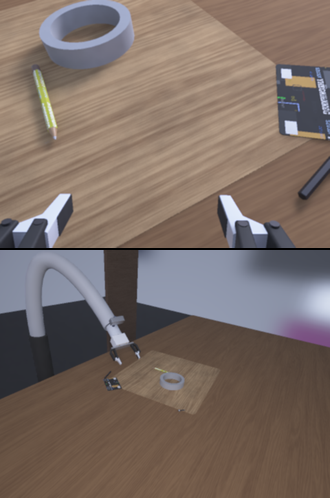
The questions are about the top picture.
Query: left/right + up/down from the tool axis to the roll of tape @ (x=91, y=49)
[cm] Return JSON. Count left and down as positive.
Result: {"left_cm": 6.0, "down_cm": -8.4}
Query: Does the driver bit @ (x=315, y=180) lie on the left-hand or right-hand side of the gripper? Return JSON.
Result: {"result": "right"}
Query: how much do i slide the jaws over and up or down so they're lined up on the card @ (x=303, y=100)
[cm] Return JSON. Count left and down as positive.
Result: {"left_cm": -12.9, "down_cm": -4.3}
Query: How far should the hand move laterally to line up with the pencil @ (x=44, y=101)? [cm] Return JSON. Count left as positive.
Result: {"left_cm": 9.6}
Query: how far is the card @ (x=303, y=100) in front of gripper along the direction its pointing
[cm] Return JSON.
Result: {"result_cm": 8.7}
